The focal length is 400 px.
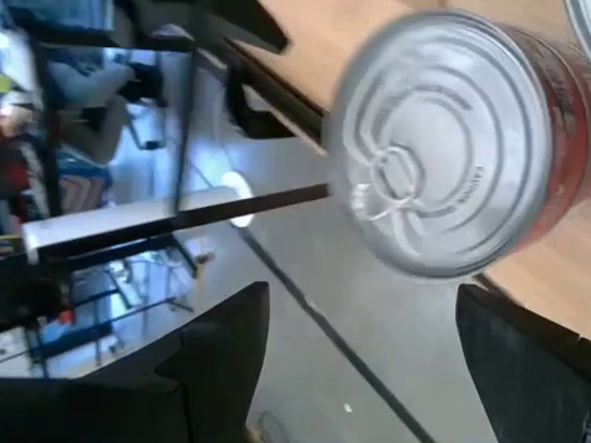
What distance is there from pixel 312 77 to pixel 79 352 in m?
4.320

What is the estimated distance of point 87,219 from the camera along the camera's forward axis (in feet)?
5.089

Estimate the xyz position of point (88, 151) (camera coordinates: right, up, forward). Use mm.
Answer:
(-1182, 404, 2416)

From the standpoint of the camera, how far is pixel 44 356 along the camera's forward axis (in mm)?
3667

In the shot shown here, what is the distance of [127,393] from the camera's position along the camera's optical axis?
4.4 cm

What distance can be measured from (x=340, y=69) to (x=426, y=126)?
212 millimetres

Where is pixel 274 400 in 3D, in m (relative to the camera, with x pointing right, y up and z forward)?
(-0.117, -1.029, 2.321)

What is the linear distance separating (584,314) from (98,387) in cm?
21.6

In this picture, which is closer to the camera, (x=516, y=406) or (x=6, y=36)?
(x=516, y=406)

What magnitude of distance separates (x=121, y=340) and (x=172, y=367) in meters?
4.613

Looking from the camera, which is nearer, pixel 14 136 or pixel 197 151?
pixel 14 136

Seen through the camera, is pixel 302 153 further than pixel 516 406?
Yes

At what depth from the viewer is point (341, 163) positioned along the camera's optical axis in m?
0.163

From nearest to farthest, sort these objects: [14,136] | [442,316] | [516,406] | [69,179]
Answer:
[516,406] < [442,316] < [14,136] < [69,179]

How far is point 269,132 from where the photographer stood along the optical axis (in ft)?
1.333

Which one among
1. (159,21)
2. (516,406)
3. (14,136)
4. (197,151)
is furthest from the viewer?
(197,151)

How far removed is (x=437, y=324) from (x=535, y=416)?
4.490 ft

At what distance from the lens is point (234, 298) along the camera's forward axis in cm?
9.1

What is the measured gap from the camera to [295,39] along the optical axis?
1.159ft

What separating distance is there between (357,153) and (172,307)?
10.638ft

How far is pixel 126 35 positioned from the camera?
24.4 centimetres

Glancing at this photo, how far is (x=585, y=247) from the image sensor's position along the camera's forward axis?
17.7 centimetres

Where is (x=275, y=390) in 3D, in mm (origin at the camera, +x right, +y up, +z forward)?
(-108, -954, 2281)
